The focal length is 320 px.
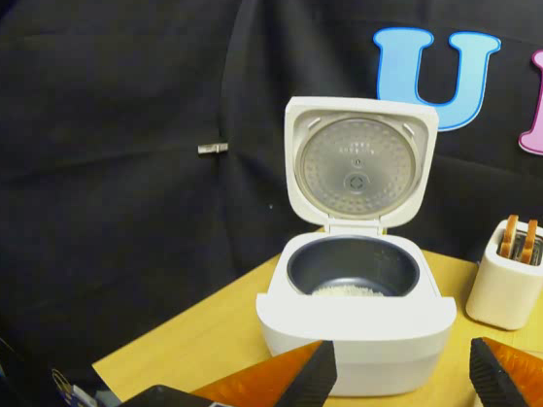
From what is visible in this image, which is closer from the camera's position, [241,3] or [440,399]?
[440,399]

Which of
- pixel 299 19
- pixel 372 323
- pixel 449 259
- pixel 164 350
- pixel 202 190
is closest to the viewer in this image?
pixel 372 323

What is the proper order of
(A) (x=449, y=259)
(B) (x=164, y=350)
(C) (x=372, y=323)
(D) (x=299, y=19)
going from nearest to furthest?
(C) (x=372, y=323) → (B) (x=164, y=350) → (A) (x=449, y=259) → (D) (x=299, y=19)

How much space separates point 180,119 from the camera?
35.60 inches

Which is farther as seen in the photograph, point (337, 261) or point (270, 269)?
point (270, 269)

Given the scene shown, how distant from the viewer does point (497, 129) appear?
1.782 feet

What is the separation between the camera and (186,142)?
3.079ft

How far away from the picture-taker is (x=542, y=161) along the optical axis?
0.486 m

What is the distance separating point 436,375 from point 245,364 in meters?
0.294

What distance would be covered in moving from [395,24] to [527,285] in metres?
0.757

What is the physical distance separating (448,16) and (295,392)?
0.844m

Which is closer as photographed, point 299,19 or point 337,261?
point 337,261

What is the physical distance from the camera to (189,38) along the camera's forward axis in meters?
0.820

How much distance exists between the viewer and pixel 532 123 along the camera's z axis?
1.569 ft

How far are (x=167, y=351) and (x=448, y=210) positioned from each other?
0.715 meters

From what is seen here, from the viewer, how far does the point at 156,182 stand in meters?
0.903

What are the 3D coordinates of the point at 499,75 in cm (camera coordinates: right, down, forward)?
(47.8, -34.5, 50.3)

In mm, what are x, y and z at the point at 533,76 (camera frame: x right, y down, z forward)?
(536, -338, 445)

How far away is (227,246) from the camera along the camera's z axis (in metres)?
1.116

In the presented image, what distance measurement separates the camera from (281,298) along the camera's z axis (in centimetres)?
33.1

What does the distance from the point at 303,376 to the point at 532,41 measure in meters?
0.796

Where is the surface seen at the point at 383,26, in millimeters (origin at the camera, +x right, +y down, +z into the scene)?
(241, -535, 663)

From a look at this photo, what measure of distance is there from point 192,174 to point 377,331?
32.65 inches
